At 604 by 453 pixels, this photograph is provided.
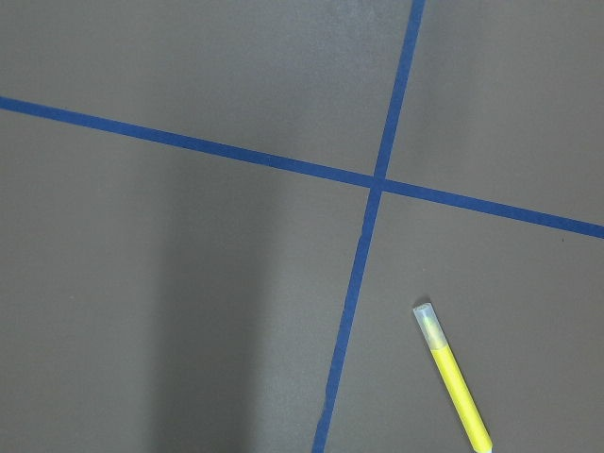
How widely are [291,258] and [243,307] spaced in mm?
58

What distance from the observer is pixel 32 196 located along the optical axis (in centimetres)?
36.8

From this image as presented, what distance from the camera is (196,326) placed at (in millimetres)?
369

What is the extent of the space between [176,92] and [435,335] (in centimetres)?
29.5

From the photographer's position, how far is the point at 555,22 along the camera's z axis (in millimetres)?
355

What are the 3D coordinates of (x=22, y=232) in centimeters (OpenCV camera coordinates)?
(-23.8, 0.7, 36.9)

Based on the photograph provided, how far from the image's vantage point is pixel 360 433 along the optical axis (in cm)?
37.1

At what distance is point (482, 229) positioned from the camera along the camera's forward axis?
0.36 m

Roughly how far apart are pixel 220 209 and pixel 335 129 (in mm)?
117

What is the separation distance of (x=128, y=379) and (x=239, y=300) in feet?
0.38

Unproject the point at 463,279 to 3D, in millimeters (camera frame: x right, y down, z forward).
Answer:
(135, 46, 365)

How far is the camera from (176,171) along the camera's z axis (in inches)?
14.38

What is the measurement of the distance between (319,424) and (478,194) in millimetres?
236

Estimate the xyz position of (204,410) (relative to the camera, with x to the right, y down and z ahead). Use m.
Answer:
(-0.084, 0.158, 0.372)

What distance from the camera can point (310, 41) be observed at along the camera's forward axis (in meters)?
0.36

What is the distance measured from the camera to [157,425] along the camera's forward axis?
1.223ft

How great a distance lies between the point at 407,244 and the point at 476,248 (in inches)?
2.26

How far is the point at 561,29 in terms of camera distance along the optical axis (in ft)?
1.17
